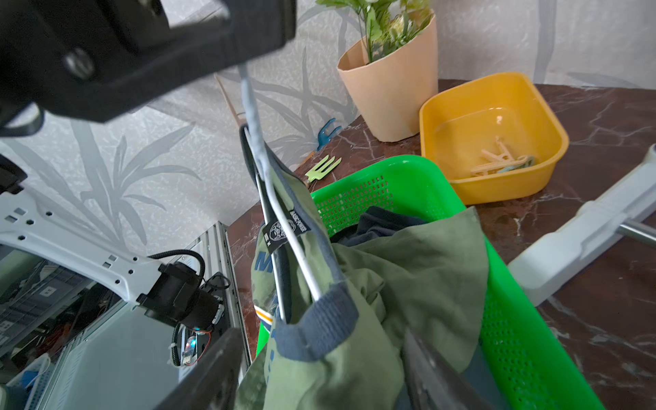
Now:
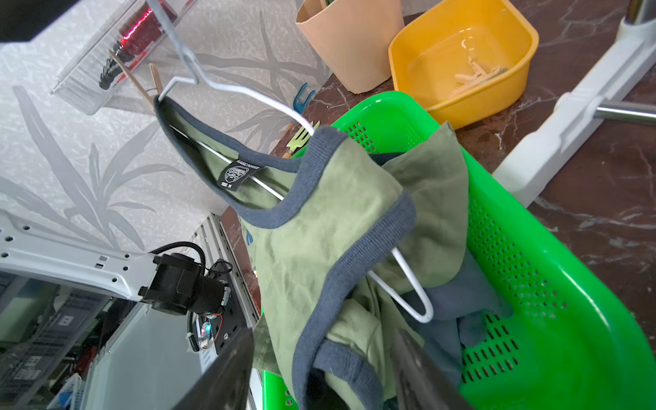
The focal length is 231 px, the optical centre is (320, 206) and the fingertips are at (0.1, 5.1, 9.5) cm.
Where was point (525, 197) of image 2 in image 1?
[538, 296]
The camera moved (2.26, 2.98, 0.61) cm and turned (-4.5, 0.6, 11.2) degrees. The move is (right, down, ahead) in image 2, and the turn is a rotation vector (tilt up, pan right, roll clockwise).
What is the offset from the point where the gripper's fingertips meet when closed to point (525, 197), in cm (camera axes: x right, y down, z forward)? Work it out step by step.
Match in image 1: (538, 296)
Lens distortion: small, but non-square pixels can throw off triangulation
Estimated depth ≈ 23.6 cm
Right of the camera ≈ 21.1 cm
Down from the camera ≈ -0.9 cm
Offset = (right, down, depth) - fingertips = (21.1, -0.9, 23.6) - (0.1, 5.1, 9.5) = (21.0, -6.0, 14.1) cm
Would the fingertips close on that exact spot? no
